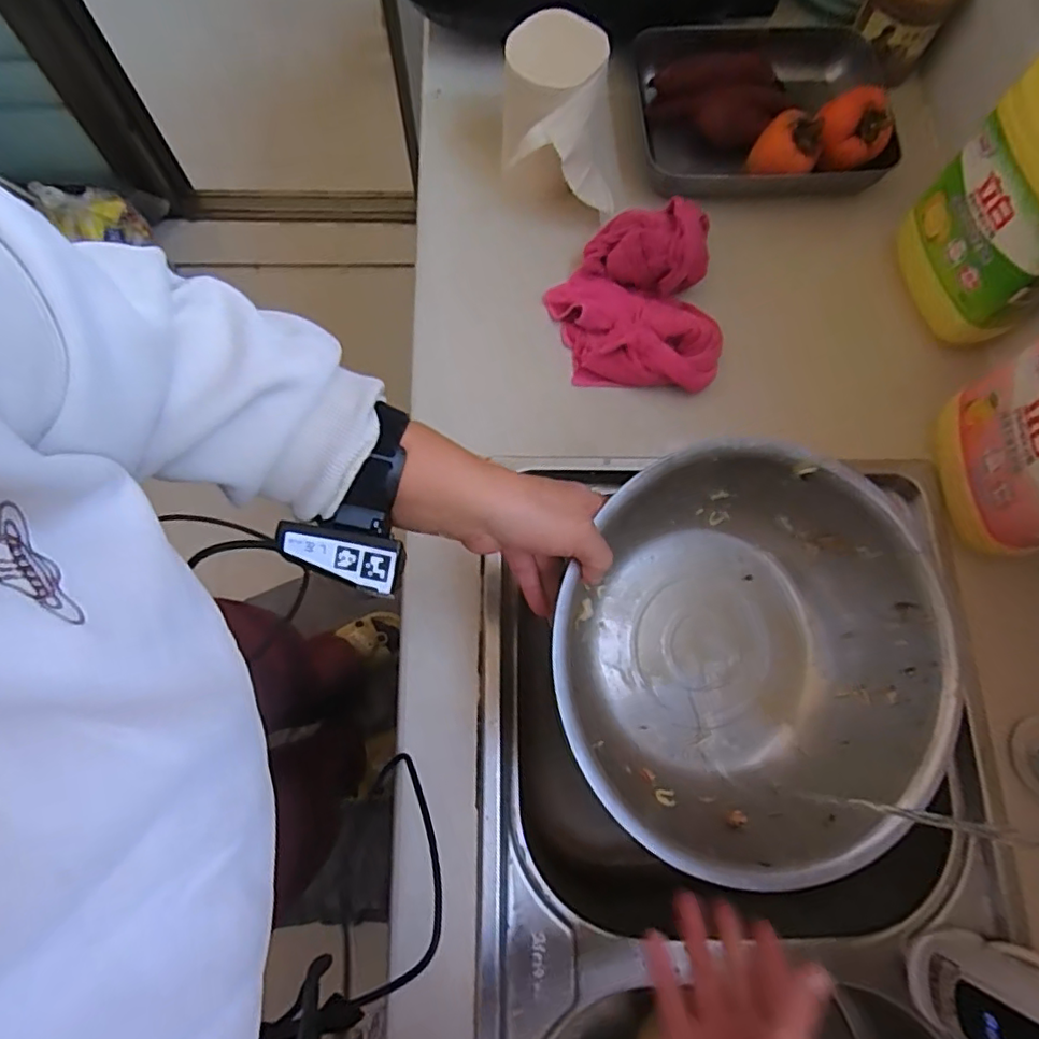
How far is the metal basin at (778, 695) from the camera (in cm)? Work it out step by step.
Endpoints: (755, 443), (755, 892)
True span ~ 32.6 cm
Span in pixels = 892 - 443 = 449 px
Focal length ~ 640 px
Depth = focal length * true span / span in pixels = 640 * 32.6 / 449 = 46.5 cm
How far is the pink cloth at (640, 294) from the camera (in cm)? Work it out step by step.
Endpoints: (672, 198), (671, 389)
True span ~ 17.5 cm
Span in pixels = sqrt((672 - 671)**2 + (389 - 198)**2) = 191 px
Depth = focal length * true span / span in pixels = 640 * 17.5 / 191 = 58.6 cm
